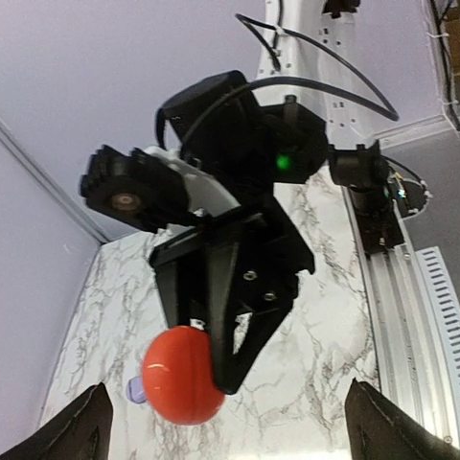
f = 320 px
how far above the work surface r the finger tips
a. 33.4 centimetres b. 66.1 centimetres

a

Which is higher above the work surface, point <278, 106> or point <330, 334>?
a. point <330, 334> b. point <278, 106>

b

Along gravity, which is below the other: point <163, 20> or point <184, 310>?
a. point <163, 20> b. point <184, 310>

b

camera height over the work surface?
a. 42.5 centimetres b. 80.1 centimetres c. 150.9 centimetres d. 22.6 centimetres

a

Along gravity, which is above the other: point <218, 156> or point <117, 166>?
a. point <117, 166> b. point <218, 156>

a

